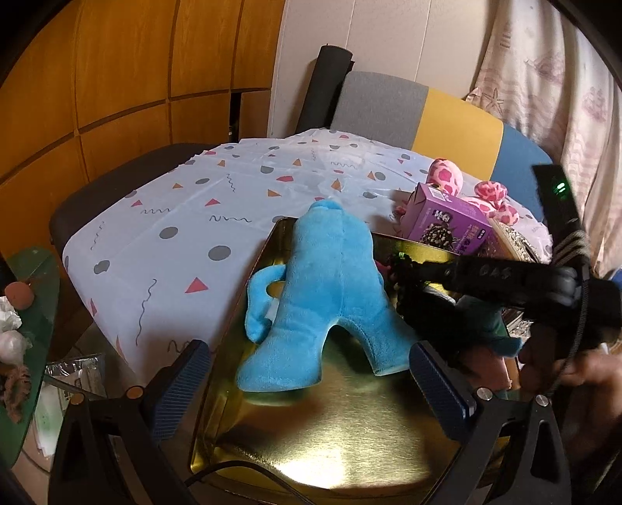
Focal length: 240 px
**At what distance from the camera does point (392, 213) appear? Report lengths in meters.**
0.416

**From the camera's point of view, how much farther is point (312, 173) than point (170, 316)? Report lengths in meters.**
0.266

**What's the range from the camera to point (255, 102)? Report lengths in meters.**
1.057

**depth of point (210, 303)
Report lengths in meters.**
0.239

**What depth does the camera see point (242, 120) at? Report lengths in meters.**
1.035

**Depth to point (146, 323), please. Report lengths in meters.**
0.205

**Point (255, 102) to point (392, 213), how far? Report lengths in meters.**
1.140

